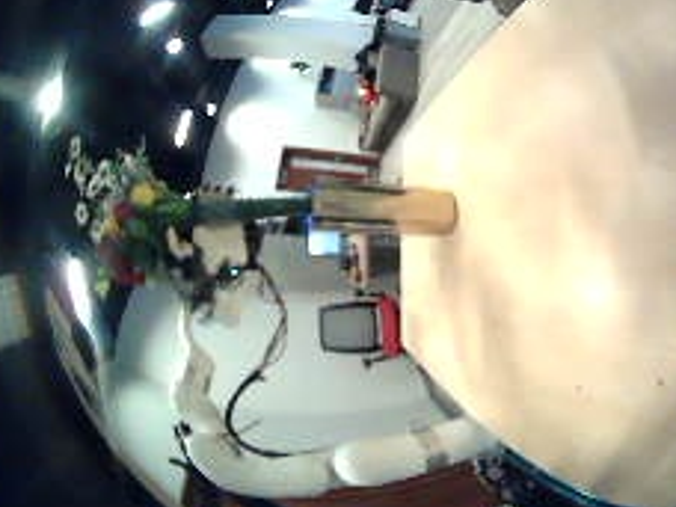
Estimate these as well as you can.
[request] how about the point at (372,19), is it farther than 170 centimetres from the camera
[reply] yes
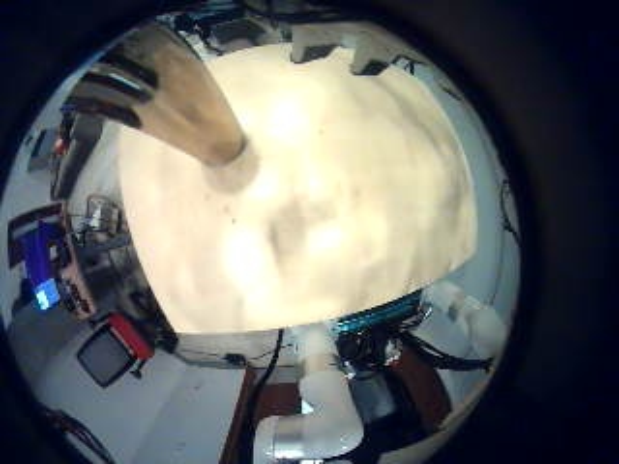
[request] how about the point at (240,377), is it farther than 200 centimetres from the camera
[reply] no
